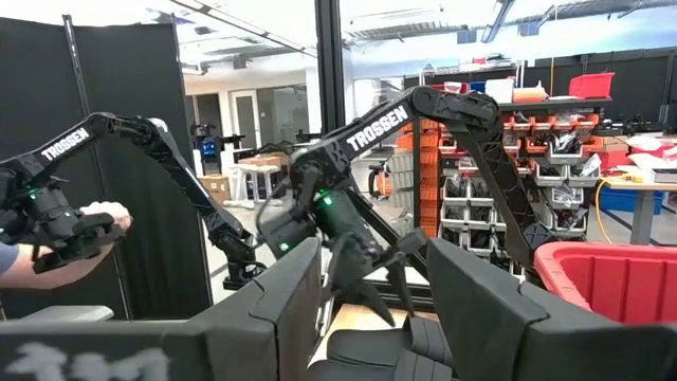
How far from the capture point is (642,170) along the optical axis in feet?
6.31

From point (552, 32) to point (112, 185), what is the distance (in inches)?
179.22

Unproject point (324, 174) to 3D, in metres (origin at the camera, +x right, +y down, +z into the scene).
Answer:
(-0.021, -0.024, 0.470)

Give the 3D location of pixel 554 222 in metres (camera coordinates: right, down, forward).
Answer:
(1.222, 0.177, 1.931)

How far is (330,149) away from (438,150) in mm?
1903

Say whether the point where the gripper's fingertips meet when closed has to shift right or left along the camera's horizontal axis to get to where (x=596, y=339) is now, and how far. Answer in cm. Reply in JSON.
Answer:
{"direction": "right", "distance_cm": 2.2}

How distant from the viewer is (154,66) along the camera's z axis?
5.800 ft

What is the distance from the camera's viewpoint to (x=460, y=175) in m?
2.12

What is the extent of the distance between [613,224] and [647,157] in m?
1.26

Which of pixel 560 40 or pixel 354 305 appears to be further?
pixel 560 40

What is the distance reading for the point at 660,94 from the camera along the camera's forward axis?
11.327 ft

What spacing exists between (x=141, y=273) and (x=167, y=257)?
0.635 ft

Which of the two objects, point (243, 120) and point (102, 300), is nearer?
point (102, 300)

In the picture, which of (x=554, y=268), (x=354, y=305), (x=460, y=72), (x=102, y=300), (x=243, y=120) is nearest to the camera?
(x=554, y=268)

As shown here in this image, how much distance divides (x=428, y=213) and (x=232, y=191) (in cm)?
306.5

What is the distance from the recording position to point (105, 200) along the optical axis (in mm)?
1829

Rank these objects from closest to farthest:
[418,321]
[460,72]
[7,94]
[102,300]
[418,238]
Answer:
[418,238], [418,321], [7,94], [102,300], [460,72]

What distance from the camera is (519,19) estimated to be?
4.02 metres

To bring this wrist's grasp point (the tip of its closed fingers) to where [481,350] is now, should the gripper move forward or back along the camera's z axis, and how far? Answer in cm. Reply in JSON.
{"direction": "back", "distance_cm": 3.7}

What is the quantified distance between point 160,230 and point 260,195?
2.80m

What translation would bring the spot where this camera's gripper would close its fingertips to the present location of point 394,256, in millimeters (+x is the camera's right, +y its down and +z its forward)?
(61, 67, 344)

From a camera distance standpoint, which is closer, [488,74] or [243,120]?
[488,74]

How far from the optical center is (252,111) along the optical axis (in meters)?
5.24

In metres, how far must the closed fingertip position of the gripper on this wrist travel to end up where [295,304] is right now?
0.04

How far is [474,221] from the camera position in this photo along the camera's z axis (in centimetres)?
208.2

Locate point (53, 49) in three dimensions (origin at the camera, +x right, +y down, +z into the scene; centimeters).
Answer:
(-144.0, -71.6, 170.3)

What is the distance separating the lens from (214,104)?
522.6cm
